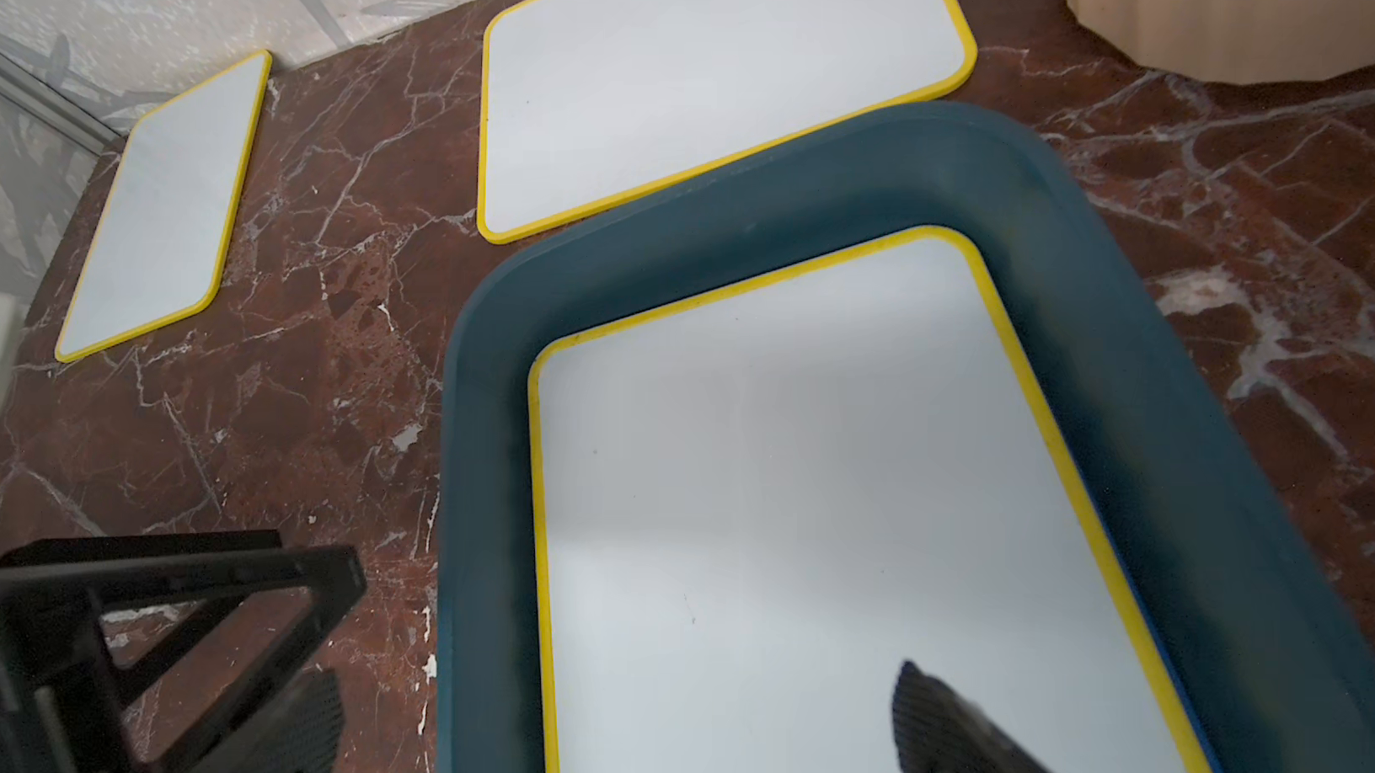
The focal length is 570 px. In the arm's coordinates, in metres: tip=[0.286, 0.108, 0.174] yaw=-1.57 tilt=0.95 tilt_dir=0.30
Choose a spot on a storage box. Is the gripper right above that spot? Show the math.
Storage box: pixel (698, 198)
Spot straight below the gripper: (757, 675)
Gap right in the picture: about -0.002 m
Gap up in the picture: about 0.178 m
Picture right, in the arm's axes = (cos(yaw), sin(yaw)) = (cos(-1.57), sin(-1.57)) = (0.001, -1.000)
Picture up, in the arm's axes = (-sin(yaw), cos(yaw)) = (1.000, 0.001)
Move = gap right * picture right + gap up * picture up = -0.002 * (0.001, -1.000) + 0.178 * (1.000, 0.001) = (0.178, 0.002) m
Goal = tip + move = (0.286, 0.108) + (0.178, 0.002) = (0.464, 0.110) m
Length of the move = sqrt(0.178^2 + 0.002^2) = 0.178 m
Lined up (within 0.02 m)? 0.178 >= 0.02, so no
